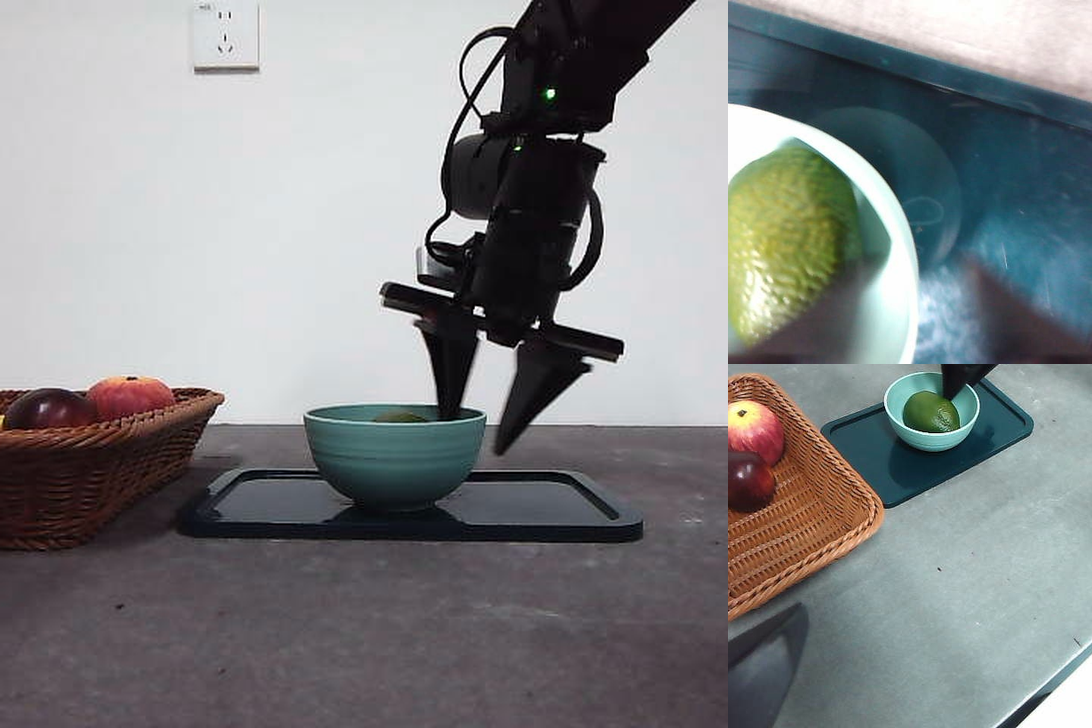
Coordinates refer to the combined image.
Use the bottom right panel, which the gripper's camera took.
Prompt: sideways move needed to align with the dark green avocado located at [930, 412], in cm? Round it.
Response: 4 cm to the left

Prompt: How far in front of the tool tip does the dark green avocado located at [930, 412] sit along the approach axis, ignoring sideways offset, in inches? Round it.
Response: 16 in

